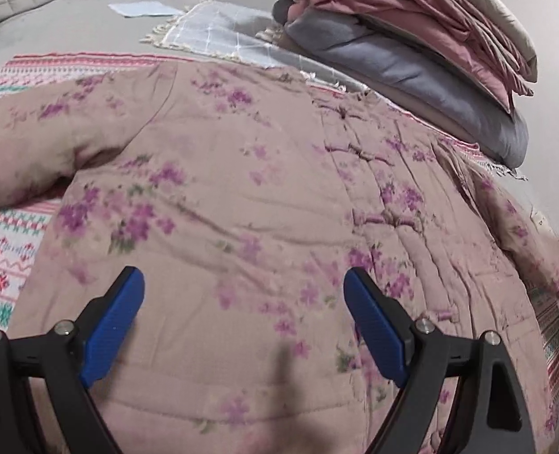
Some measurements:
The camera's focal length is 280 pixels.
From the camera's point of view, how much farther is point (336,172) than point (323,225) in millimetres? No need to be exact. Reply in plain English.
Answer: Approximately 58 millimeters.
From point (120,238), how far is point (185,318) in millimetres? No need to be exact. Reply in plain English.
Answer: Estimated: 67 millimeters.
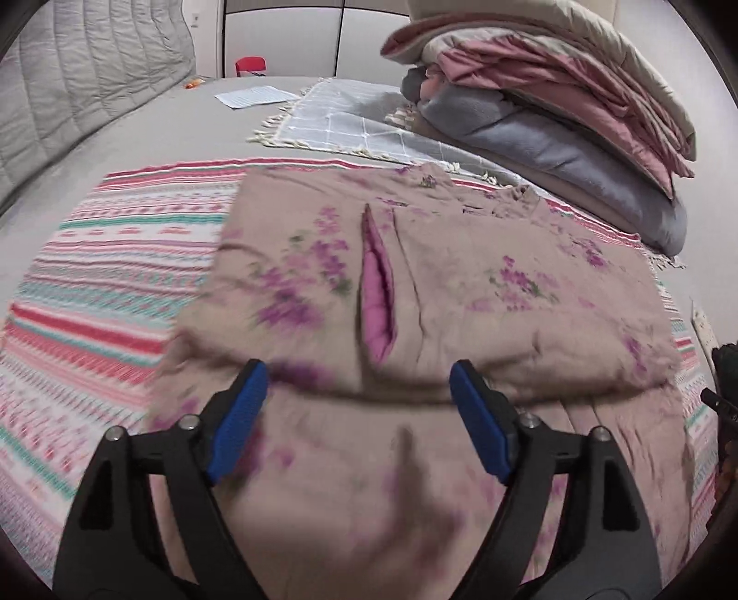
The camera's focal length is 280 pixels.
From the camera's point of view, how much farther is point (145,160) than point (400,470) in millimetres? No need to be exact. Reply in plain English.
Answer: Approximately 224 millimeters.
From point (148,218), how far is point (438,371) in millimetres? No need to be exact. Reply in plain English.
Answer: Estimated: 360 millimeters.
